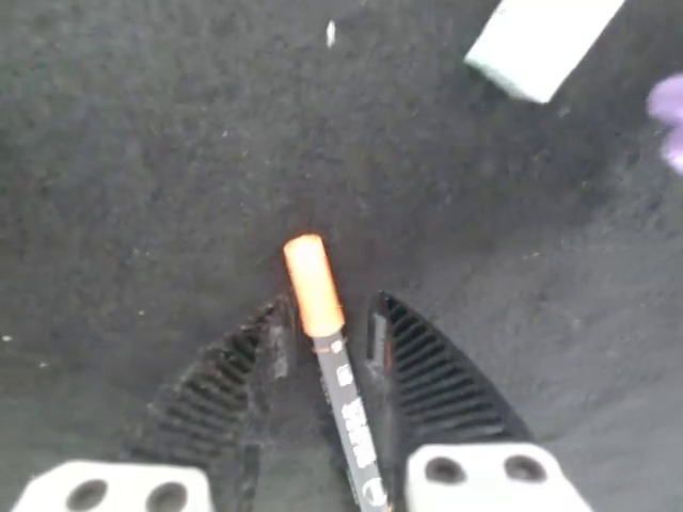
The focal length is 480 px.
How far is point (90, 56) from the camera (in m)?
0.106
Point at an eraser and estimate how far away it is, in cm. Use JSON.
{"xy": [543, 44], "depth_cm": 9.8}
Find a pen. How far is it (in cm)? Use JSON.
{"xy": [344, 405], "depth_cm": 13.6}
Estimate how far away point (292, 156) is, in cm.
12.0
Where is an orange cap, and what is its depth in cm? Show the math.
Position in the image: (312, 282)
Opposite edges: (299, 235), (327, 335)
Apparent span = √((327 - 299)² + (335 - 235)²) = 104 px
Actual span ≈ 2.8 cm
Depth = focal length × actual span / apparent span = 480 × 2.8 / 104 = 12.9 cm
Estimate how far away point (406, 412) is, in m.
0.091
